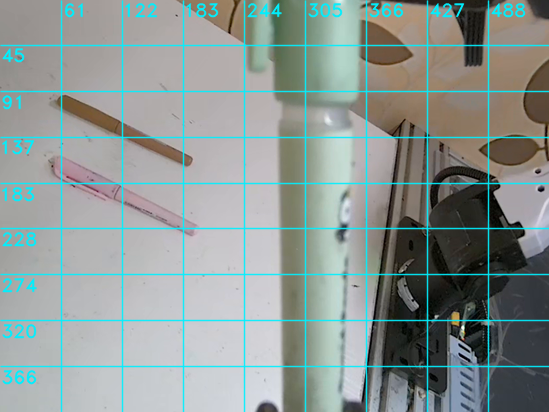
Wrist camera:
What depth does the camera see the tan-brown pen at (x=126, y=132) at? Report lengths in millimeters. ~460 mm
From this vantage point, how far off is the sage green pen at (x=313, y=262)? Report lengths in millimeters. ~69 mm
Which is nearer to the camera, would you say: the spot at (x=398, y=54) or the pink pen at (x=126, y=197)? The pink pen at (x=126, y=197)
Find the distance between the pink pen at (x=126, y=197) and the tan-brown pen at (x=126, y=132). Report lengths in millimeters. ~76 mm
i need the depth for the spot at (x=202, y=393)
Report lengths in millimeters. ~359 mm
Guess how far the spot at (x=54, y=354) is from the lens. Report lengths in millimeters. ~336 mm
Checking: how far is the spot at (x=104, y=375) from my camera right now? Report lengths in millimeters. ~341 mm
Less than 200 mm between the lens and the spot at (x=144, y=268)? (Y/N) N
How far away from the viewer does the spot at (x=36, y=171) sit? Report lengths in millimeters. ~407 mm
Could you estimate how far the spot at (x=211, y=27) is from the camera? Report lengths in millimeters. ~634 mm
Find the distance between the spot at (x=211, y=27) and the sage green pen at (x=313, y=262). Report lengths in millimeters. ~625 mm
